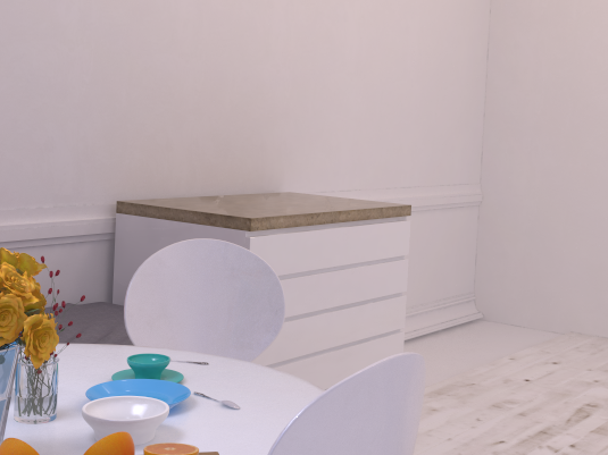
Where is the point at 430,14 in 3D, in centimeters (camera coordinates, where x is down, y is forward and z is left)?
(-119, 552, -70)

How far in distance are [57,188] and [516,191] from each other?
3250 mm

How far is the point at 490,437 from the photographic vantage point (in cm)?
388

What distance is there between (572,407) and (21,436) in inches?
120

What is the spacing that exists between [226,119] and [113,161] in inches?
25.4

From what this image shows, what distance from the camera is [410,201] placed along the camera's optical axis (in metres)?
5.52

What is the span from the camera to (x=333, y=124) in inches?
193

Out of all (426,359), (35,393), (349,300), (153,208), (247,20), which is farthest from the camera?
(426,359)

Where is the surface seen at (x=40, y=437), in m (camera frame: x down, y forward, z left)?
(0.35, 1.77, 0.44)

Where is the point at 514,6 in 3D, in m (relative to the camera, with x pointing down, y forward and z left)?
(-1.34, 5.99, -1.27)

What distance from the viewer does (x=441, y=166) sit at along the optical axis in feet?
19.0

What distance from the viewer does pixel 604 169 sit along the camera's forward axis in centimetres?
571

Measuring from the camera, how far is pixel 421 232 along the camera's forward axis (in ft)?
18.6

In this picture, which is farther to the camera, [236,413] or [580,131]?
[580,131]

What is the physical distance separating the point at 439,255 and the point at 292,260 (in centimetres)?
242

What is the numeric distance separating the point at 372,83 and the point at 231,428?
138 inches

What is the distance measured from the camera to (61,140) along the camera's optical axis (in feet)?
11.9

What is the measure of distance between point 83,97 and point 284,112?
45.9 inches

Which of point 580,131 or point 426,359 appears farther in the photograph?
point 580,131

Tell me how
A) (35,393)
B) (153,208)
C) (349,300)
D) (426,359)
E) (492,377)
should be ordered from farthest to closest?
(426,359) → (492,377) → (349,300) → (153,208) → (35,393)

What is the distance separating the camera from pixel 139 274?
271 cm

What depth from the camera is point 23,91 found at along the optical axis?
11.4ft
